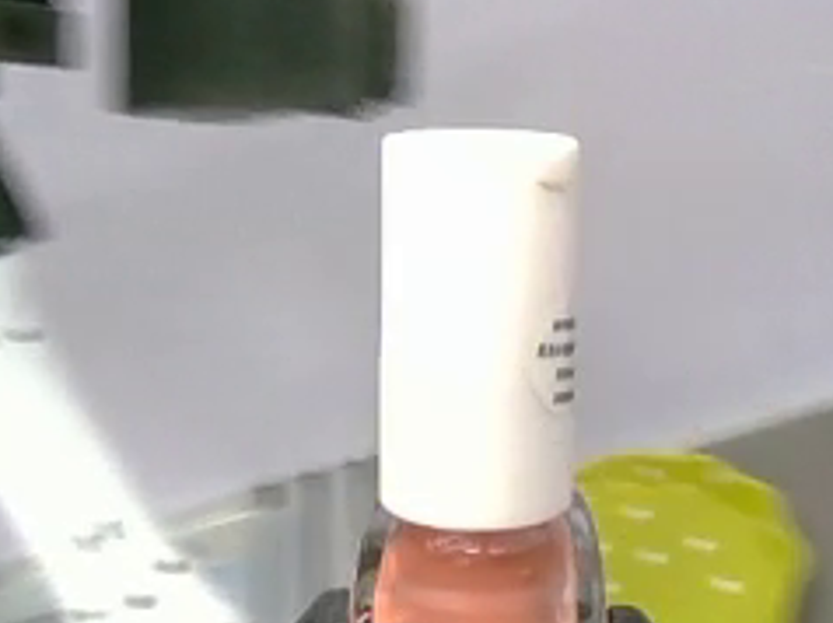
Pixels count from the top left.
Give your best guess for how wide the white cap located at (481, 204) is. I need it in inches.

0.6

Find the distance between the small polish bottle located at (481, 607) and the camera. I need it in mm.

105

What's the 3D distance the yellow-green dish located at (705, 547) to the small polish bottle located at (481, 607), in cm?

61.4

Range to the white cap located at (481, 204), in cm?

9.8

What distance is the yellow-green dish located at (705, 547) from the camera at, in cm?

71.0

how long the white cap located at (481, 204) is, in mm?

30

